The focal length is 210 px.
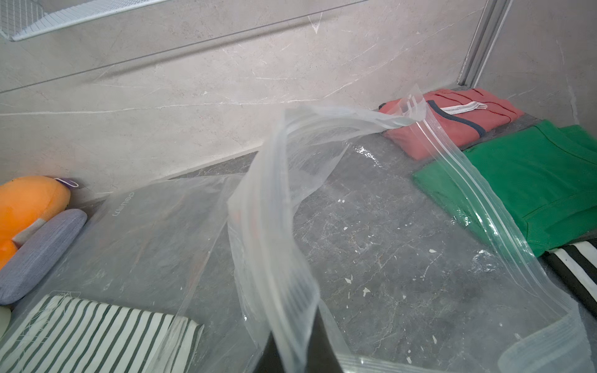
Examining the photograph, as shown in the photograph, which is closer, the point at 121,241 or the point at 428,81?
the point at 121,241

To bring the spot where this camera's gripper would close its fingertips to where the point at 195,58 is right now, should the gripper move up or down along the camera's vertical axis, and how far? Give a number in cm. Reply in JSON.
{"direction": "up", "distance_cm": 26.3}

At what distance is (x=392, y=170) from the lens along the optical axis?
1.343 feet

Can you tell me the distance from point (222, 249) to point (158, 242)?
4.97 inches

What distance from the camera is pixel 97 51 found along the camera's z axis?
343 mm

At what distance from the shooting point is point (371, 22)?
45.2 cm

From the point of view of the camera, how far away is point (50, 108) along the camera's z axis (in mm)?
365

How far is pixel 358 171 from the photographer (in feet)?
1.383

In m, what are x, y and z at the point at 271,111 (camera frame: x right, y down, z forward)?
(-0.063, -0.153, 0.500)

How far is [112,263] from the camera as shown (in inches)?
13.92

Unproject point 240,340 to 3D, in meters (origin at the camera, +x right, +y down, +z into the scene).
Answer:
(-0.071, 0.185, 0.255)

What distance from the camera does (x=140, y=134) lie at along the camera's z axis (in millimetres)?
436

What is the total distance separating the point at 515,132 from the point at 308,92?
1.406 ft

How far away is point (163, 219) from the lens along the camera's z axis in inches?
15.90

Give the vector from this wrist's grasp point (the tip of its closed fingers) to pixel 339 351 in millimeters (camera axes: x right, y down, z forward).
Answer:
(47, 131, 139)

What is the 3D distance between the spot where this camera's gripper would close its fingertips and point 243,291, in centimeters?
23.4

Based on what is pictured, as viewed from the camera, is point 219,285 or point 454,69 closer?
point 219,285

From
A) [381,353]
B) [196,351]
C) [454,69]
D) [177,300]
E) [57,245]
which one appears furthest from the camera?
[454,69]

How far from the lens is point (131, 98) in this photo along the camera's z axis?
1.297ft

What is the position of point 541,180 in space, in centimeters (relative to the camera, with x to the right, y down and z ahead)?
(39.5, 0.1, 33.7)

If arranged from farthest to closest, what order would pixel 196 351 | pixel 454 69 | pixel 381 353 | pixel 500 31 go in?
pixel 454 69
pixel 500 31
pixel 196 351
pixel 381 353

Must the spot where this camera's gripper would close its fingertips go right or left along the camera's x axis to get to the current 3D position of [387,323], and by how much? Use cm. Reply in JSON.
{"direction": "right", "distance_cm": 10.6}

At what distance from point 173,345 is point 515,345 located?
38.8 cm

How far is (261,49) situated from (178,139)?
0.846 feet

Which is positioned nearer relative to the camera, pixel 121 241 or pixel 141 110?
pixel 121 241

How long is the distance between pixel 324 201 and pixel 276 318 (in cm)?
31.6

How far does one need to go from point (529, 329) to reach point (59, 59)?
28.43 inches
